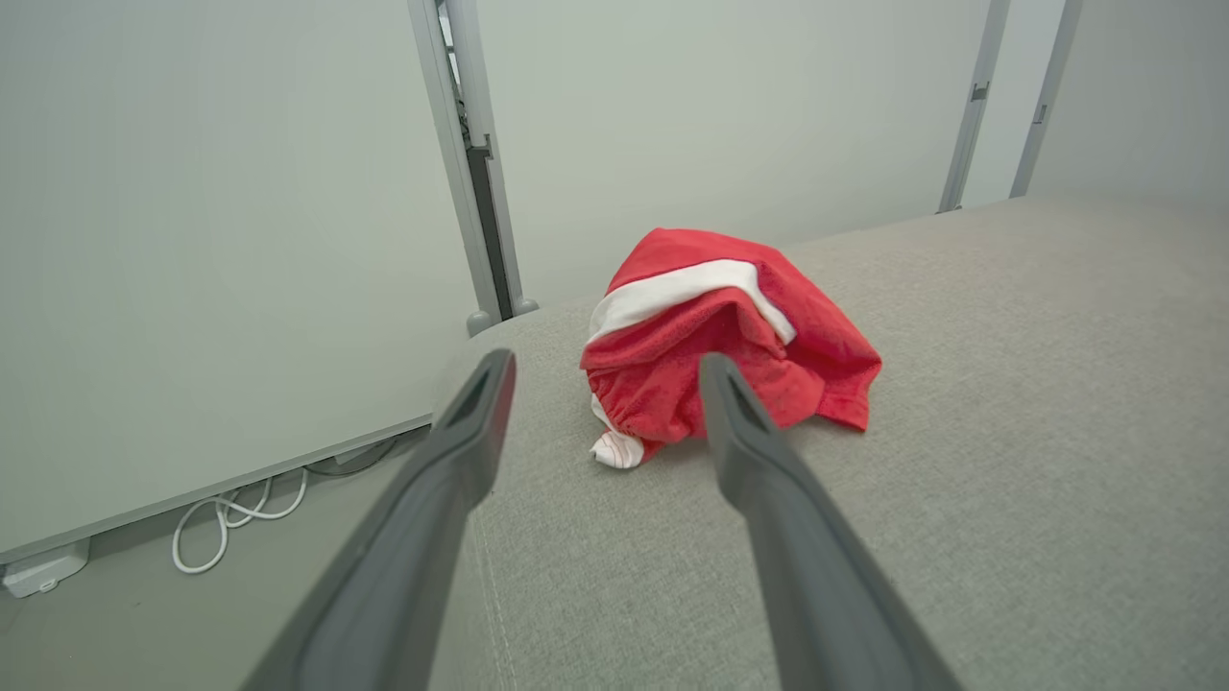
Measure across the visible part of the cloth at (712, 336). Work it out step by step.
True size ≈ 15.1 cm
Edge pixels: (581, 358), (844, 315)
Size in pixels = sqrt((844 - 581)^2 + (358 - 315)^2) = 266 px
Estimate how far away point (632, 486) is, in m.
0.264
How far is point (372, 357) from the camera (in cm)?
70.3
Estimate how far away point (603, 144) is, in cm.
70.1
